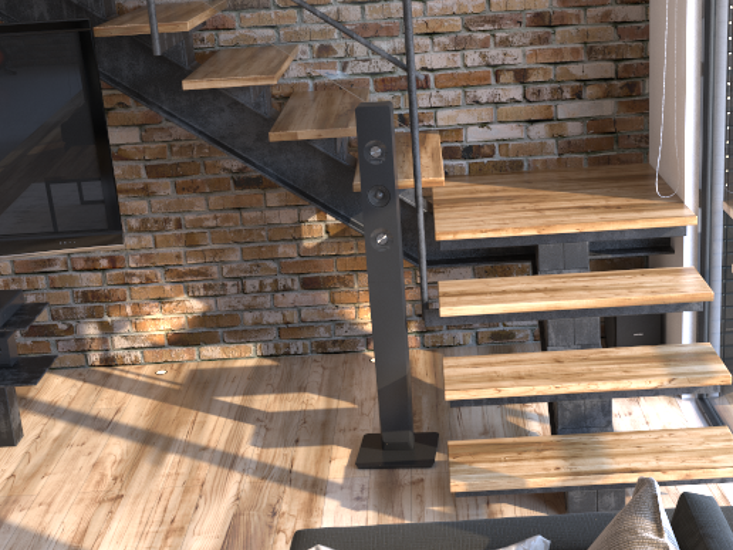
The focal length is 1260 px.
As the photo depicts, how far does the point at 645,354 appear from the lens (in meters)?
4.04

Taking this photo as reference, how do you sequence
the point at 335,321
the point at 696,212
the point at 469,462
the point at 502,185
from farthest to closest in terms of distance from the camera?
the point at 335,321
the point at 502,185
the point at 696,212
the point at 469,462

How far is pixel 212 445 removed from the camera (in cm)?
452

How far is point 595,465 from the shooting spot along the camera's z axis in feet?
12.2

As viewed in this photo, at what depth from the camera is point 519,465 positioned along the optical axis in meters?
3.74

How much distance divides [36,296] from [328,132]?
5.89 feet

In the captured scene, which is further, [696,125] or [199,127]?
[199,127]

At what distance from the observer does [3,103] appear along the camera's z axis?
4.13 m

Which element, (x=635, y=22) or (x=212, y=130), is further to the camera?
(x=635, y=22)

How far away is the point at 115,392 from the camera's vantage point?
510 cm

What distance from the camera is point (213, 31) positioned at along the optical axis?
5.00 metres

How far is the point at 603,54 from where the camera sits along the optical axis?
16.3 feet

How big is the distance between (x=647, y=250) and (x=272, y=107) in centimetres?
148

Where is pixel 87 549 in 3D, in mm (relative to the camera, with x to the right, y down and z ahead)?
(-853, 838, 3830)

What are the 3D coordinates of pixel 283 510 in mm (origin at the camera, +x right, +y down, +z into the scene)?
(-264, 751, 3980)

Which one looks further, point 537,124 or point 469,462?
point 537,124

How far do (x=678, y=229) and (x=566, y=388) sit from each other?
2.72ft

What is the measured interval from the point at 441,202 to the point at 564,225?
1.94 feet

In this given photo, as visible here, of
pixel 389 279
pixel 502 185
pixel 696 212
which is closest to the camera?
pixel 389 279

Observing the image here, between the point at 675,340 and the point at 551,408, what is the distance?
28.5 inches

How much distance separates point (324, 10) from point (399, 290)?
916 millimetres

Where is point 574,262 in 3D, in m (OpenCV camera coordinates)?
(0.72, -0.04, 4.37)

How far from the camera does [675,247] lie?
4.61 m
